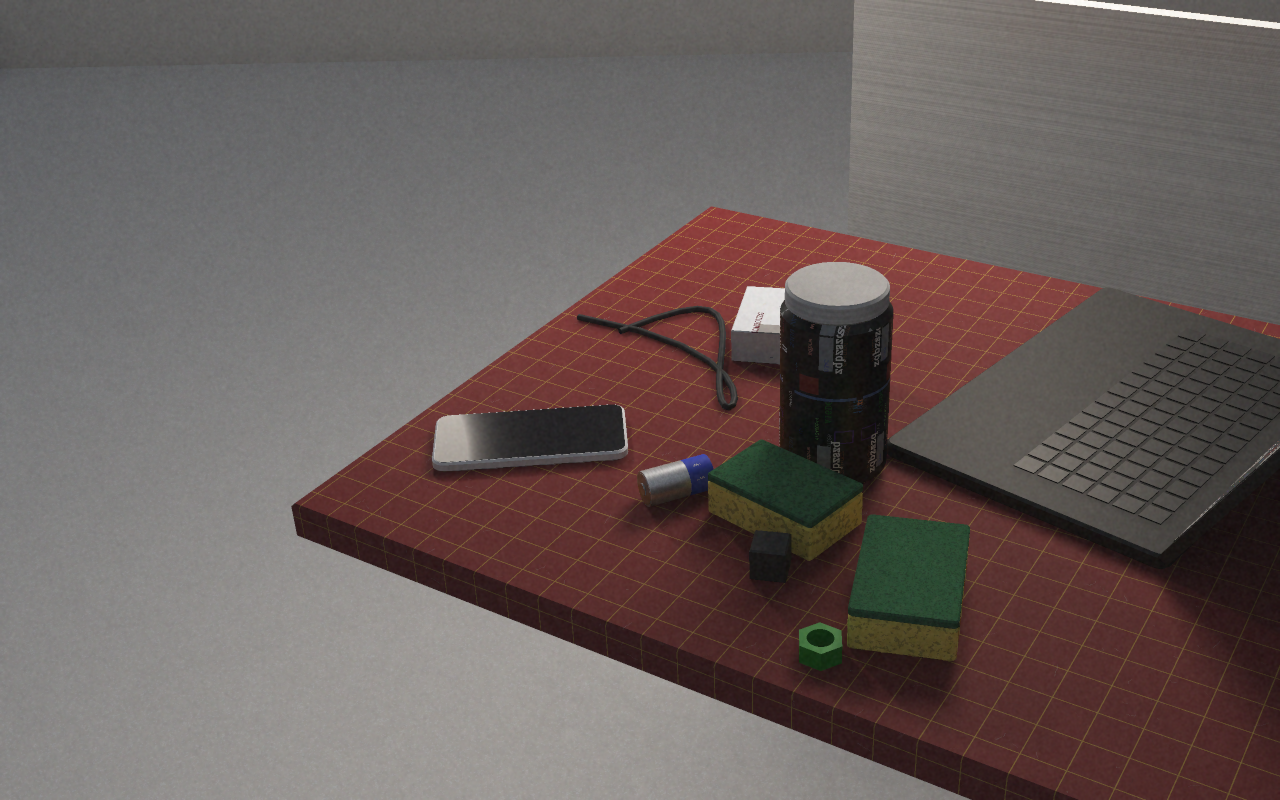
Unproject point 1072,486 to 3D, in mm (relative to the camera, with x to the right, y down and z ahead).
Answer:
(298, 60, 1031)

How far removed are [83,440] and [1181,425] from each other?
2353 mm

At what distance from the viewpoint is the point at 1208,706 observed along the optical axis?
858 mm

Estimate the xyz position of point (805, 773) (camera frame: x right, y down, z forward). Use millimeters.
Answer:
(229, 517, 2069)

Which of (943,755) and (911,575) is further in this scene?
(911,575)

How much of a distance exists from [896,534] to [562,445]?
0.275m

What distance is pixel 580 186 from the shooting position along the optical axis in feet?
12.824

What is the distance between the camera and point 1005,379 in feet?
3.809

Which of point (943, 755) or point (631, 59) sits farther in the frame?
point (631, 59)

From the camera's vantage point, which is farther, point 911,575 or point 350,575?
point 350,575

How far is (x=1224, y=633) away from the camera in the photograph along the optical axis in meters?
0.912

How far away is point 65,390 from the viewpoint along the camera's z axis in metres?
3.093

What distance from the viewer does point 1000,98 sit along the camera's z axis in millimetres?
1656

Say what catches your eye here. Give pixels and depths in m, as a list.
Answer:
- sponge [909, 587]: 0.913 m
- battery [674, 480]: 1.045 m

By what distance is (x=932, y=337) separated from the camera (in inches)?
49.16

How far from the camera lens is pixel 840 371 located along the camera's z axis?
1.007 metres

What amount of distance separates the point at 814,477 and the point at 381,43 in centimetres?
414.4

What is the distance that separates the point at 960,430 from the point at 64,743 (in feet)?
5.259
